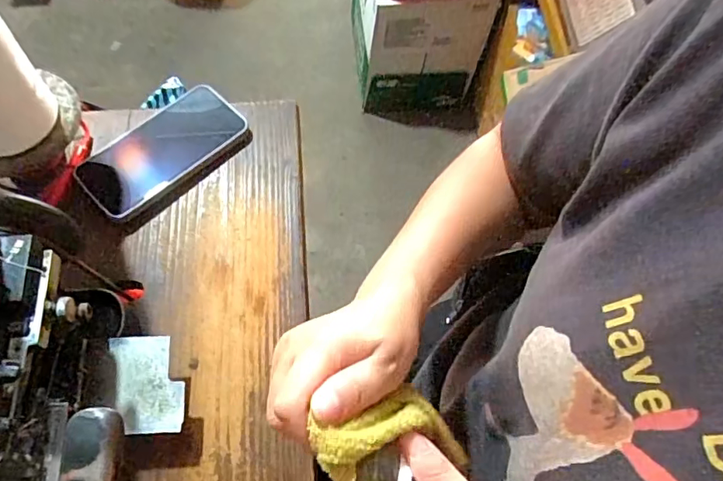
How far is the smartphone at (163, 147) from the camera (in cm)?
47.2
